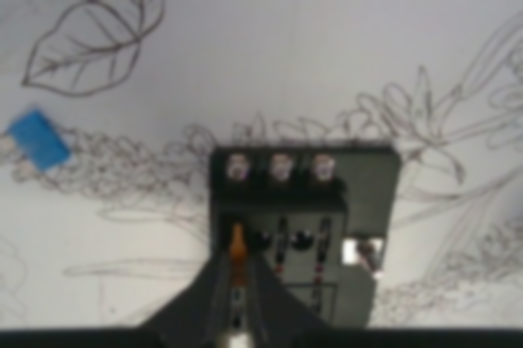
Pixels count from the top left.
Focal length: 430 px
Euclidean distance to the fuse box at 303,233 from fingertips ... 30 mm
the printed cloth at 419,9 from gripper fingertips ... 104 mm
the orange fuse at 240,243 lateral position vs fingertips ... right: 5 mm
